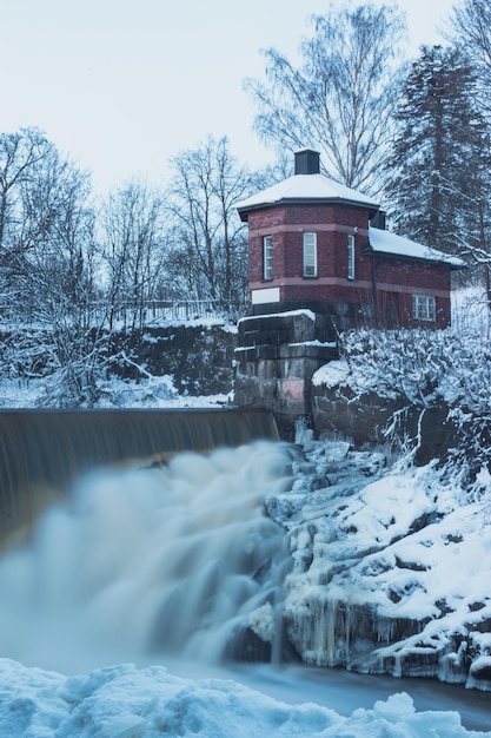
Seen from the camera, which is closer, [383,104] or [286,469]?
[286,469]

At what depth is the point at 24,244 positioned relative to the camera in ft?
80.7

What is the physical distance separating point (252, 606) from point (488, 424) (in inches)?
174

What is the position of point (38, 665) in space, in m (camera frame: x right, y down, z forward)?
(-2.32, 3.32, 8.99)

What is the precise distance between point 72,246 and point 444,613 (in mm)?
18786

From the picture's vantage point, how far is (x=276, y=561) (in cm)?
1143

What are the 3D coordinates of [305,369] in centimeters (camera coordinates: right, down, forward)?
(127, 1, 1694)

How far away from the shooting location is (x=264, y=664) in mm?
9820

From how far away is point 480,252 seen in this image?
722 inches

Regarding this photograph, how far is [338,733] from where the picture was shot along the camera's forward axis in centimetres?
491

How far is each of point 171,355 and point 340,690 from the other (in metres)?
17.2

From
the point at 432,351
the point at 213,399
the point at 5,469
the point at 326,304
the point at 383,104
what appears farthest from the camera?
the point at 383,104

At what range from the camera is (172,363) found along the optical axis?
25.2 metres

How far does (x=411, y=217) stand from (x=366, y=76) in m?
6.22

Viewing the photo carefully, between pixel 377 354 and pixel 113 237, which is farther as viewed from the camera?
pixel 113 237

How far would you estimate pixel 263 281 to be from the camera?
2023 centimetres

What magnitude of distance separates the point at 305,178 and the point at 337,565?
1283 cm

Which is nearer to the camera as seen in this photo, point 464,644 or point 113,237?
point 464,644

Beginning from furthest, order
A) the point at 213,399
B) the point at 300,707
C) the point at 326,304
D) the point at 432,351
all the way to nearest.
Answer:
the point at 213,399, the point at 326,304, the point at 432,351, the point at 300,707

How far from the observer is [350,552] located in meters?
10.9

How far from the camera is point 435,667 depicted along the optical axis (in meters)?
9.10

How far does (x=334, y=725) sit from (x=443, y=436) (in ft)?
28.4

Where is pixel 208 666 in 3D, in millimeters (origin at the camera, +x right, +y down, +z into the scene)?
(-441, 3595, 9703)
